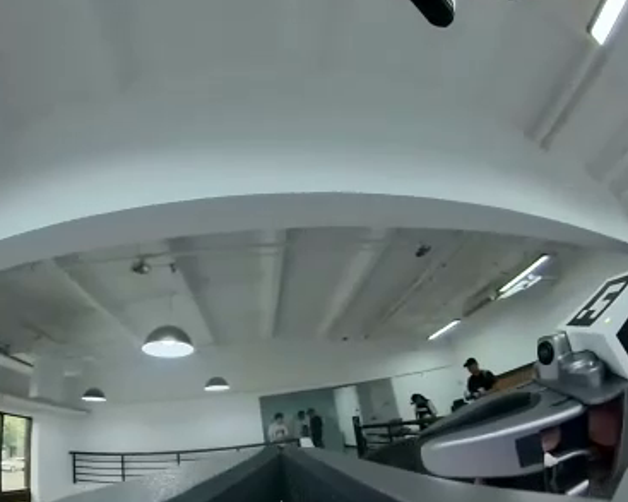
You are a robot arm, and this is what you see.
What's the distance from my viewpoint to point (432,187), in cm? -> The depth is 132.5 centimetres.
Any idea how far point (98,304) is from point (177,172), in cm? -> About 335.0 centimetres.
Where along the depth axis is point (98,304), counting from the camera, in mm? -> It's about 2991 millimetres away.
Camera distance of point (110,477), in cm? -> The camera is 313.2 centimetres from point (110,477).
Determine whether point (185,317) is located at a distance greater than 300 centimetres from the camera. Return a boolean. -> True
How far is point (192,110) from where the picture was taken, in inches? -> Approximately 58.1 inches.
